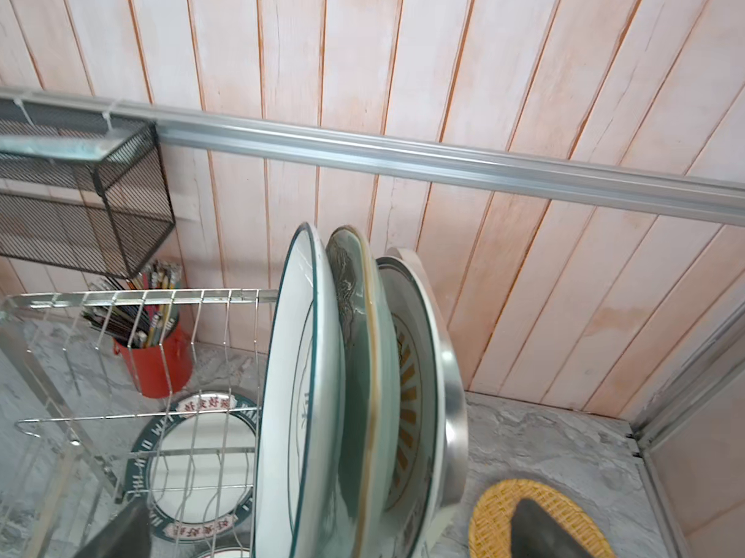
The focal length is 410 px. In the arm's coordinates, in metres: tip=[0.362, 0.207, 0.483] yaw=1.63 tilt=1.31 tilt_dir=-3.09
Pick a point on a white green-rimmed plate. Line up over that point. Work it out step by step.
White green-rimmed plate: pixel (294, 348)
Where the gripper would land: below the picture
Gap right in the picture ≈ -0.020 m
Gap up in the picture ≈ 0.166 m
Picture right, in the arm's axes = (cos(yaw), sin(yaw)) = (cos(1.63), sin(1.63)) = (-0.059, 0.998)
Picture up, in the arm's axes = (-sin(yaw), cos(yaw)) = (-0.998, -0.059)
Move = gap right · picture right + gap up · picture up = -0.020 · (-0.059, 0.998) + 0.166 · (-0.998, -0.059) = (-0.164, -0.030) m
Target = tip + move = (0.362, 0.207) + (-0.164, -0.030) = (0.198, 0.177) m
Distance to move = √((-0.164)² + (-0.030)²) = 0.167 m
Lined up before the move (within 0.02 m)? 0.167 ≥ 0.02, so no
